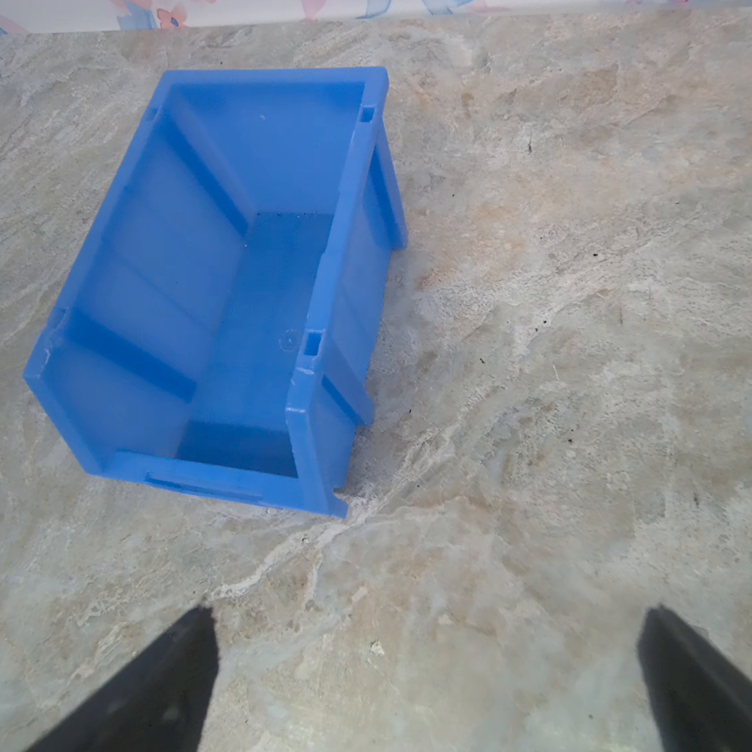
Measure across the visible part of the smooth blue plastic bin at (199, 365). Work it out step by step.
Real span ≈ 24.5 cm
Opposite edges: (180, 491), (259, 70)
Apparent span = √((259 - 180)² + (491 - 70)²) = 428 px
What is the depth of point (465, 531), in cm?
28.0
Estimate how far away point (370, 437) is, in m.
0.31
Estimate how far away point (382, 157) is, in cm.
27.6
